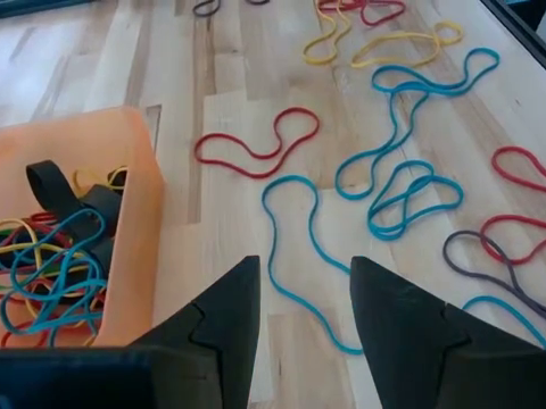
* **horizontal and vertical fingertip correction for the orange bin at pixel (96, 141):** Left: 0.15 m, up: 0.01 m
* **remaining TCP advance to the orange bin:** 0.19 m
